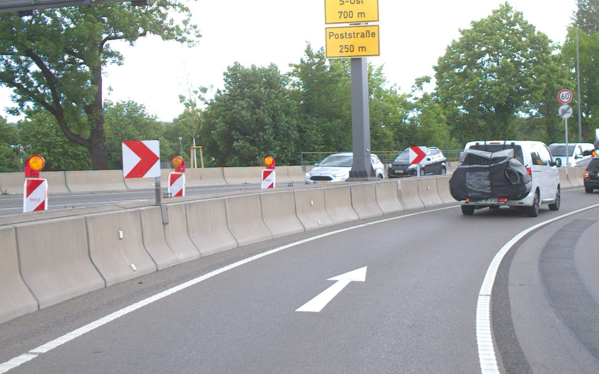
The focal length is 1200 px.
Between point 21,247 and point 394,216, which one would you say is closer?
point 21,247

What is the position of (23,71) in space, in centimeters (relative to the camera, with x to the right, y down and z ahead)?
(-1165, -483, 5047)

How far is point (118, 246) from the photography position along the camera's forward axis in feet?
46.2

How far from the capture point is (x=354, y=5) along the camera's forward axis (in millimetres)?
29788

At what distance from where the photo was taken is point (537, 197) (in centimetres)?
2813

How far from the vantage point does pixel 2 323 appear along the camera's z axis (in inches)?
409

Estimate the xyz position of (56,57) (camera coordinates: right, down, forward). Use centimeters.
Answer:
(-1012, -538, 4978)

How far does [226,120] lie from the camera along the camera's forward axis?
64673 millimetres

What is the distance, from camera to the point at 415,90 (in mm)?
72869

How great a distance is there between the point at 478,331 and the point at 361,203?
16092 mm

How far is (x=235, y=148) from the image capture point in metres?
64.8

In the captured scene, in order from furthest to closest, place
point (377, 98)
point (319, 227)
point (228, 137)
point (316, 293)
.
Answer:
1. point (377, 98)
2. point (228, 137)
3. point (319, 227)
4. point (316, 293)

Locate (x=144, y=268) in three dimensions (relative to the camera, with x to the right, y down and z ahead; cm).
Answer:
(-187, 98, 1450)

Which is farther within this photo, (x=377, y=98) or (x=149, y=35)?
(x=377, y=98)

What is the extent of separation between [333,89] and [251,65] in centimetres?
482

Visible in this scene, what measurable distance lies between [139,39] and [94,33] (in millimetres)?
3440

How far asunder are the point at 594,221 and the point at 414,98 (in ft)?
169

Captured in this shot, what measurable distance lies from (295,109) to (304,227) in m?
41.5

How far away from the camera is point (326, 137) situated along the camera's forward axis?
6480 cm

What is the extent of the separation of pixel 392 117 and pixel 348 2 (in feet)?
140

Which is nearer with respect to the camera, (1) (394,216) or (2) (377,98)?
(1) (394,216)

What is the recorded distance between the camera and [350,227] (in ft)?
80.3

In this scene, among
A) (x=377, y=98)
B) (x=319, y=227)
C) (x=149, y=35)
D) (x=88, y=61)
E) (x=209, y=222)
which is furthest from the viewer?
(x=377, y=98)
